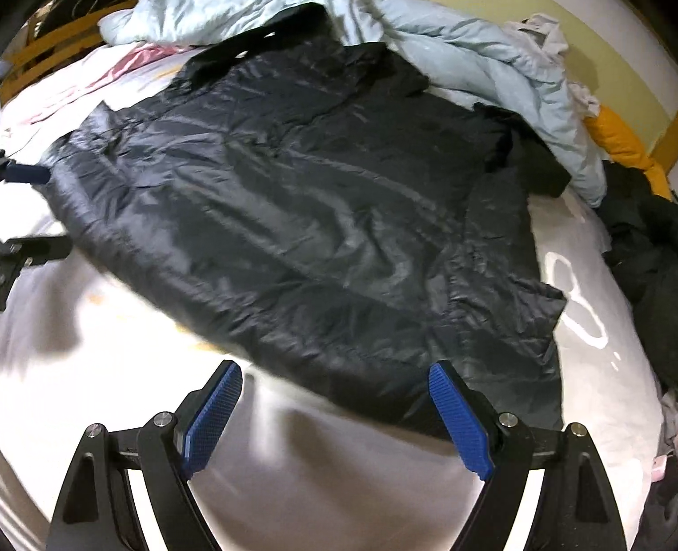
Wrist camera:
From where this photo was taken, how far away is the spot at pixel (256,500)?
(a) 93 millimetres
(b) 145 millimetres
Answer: (a) 93 millimetres
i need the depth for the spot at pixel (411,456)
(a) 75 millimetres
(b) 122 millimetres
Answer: (b) 122 millimetres
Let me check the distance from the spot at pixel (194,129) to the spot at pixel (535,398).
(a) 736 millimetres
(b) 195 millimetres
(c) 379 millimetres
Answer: (c) 379 millimetres
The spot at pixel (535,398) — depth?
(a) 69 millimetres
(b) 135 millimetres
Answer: (b) 135 millimetres
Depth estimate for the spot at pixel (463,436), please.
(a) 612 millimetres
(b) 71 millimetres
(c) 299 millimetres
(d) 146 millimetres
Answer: (b) 71 millimetres
